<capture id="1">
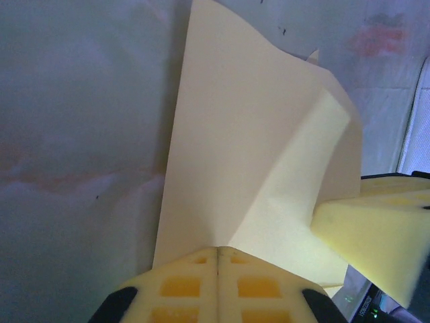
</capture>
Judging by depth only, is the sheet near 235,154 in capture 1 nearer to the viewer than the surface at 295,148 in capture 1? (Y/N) Y.
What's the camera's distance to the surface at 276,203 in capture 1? 111 mm.
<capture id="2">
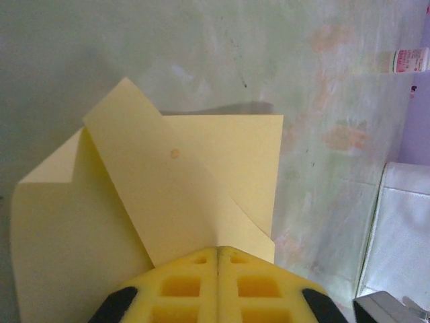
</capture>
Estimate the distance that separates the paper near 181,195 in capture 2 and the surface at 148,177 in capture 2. 13 mm.
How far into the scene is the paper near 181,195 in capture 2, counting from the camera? 79 mm.
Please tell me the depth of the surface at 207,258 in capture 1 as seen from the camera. 81 mm.
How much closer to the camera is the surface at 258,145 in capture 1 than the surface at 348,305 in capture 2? 266 mm.
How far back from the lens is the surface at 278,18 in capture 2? 110 mm.
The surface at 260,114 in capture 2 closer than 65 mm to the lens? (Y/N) N.
